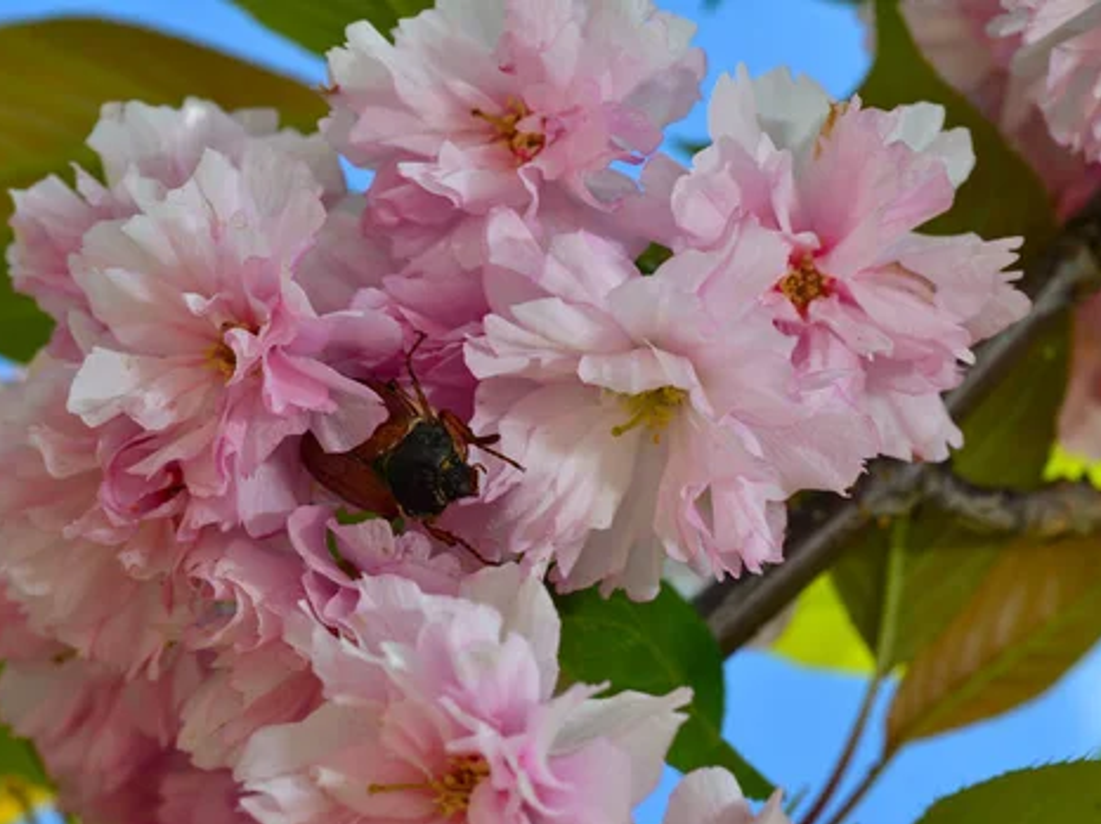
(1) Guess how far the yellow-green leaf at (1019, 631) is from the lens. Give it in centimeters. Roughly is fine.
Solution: 34cm
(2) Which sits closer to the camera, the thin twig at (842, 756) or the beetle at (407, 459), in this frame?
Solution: The beetle
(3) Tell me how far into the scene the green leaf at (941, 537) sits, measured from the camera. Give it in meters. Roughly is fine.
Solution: 0.33m
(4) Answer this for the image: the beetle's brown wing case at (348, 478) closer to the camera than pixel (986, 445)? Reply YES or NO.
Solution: YES
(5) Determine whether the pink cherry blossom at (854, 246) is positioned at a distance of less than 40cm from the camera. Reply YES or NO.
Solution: YES
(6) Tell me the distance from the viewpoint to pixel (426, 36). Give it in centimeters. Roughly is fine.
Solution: 25cm
